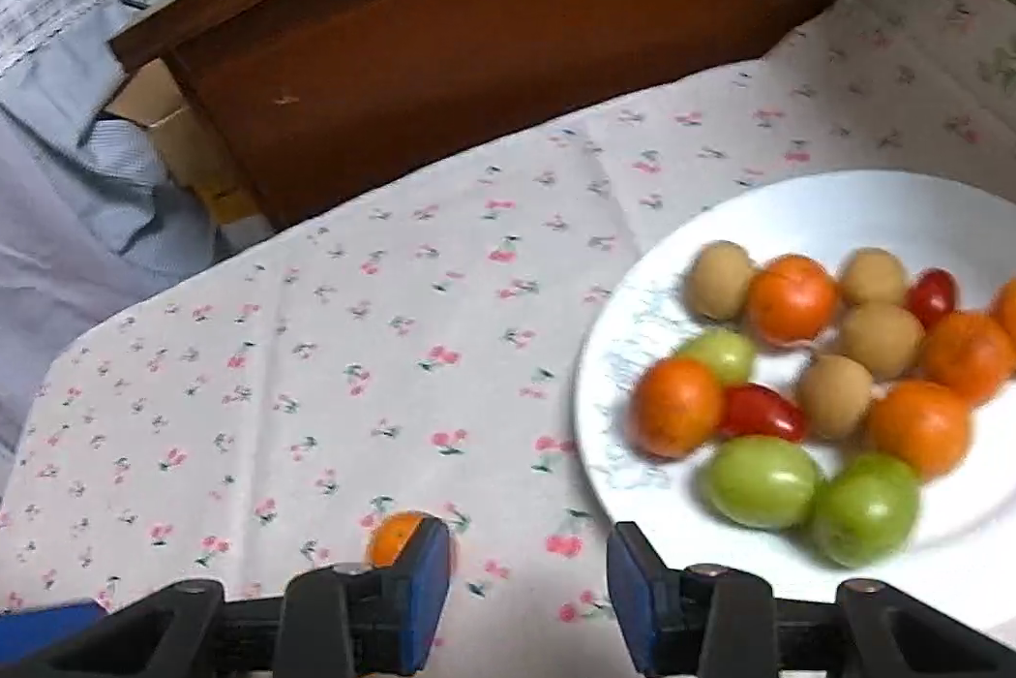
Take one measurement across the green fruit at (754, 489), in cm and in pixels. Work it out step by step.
True size ≈ 2.7 cm
Opposite edges: (740, 525), (776, 439)
Apparent size = sqrt((776 - 740)^2 + (525 - 439)^2) = 93 px
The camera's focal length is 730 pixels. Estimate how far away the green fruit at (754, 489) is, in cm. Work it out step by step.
Depth = focal length * true size / apparent size = 730 * 2.7 / 93 = 21.2 cm
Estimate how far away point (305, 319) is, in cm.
36.6
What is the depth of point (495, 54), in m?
0.40
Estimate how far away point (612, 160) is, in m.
0.36
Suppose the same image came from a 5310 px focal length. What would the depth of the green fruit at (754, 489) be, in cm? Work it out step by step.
Depth = focal length * true size / apparent size = 5310 * 2.7 / 93 = 154.2 cm
